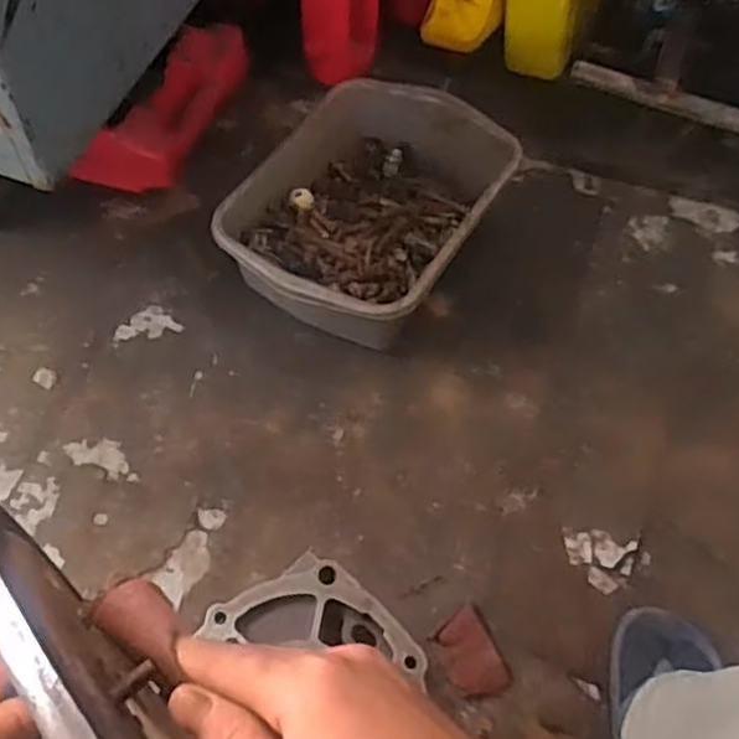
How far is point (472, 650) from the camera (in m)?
0.791
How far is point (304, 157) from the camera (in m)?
0.940
